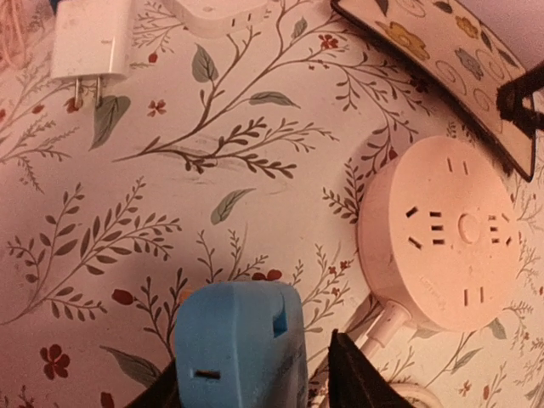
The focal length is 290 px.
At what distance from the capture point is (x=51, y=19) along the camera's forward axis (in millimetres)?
142

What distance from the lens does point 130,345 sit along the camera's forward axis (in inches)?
3.98

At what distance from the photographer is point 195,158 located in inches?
5.21

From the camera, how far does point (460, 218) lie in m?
0.119

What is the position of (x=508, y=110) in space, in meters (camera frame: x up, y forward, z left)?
(0.049, 0.115, -0.130)

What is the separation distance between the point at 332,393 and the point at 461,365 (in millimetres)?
105

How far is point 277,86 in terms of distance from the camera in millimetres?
156

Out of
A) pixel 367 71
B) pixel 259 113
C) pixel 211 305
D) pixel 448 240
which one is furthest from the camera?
pixel 367 71

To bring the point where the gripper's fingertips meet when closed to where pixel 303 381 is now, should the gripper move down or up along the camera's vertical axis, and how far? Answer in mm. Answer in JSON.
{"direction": "down", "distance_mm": 17}

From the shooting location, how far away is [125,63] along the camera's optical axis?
122mm

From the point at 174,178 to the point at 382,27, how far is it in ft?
0.599

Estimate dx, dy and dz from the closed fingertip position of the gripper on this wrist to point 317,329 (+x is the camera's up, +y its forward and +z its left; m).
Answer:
(-0.006, 0.026, -0.021)

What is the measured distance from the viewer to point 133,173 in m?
0.124

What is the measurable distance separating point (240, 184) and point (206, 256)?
3.7cm

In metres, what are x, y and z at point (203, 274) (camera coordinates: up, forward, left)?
(-0.031, 0.117, 0.028)

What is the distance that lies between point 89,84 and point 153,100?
0.043 m

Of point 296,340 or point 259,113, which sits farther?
point 259,113

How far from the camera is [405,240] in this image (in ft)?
0.360

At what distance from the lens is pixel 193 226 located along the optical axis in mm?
123

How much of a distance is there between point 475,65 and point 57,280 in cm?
35.3

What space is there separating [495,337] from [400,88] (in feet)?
0.599

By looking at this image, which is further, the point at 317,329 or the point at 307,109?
the point at 307,109

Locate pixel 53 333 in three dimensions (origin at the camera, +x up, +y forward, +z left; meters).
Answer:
(-0.059, 0.094, 0.095)

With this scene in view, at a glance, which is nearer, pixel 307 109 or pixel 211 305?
pixel 211 305

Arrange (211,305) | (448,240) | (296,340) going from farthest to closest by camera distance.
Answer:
(448,240)
(296,340)
(211,305)

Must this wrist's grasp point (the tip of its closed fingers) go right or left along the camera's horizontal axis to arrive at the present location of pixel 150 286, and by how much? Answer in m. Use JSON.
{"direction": "left", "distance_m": 0.050}

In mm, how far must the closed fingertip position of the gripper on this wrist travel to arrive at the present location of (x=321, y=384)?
43
